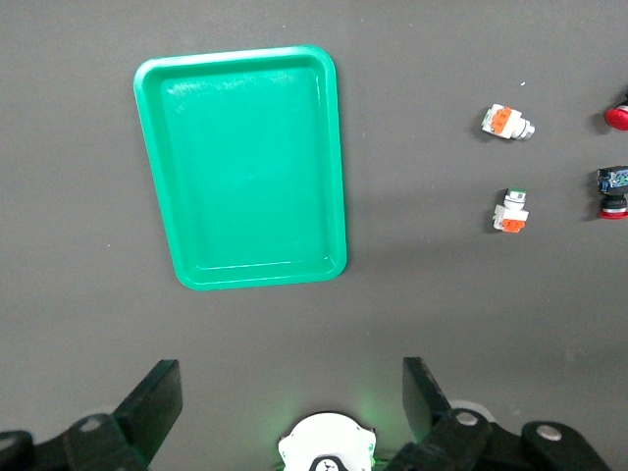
### In the actual world, the green tray at pixel (245, 167) is how far from the green buttons at pixel (508, 121)? Answer in millimeters. Digits only.
372

### How much is the width of the green tray? Answer in millimeters. Digits only.
264

### From the camera, how far is the green buttons? Answer in millimeters. Digits only.
515

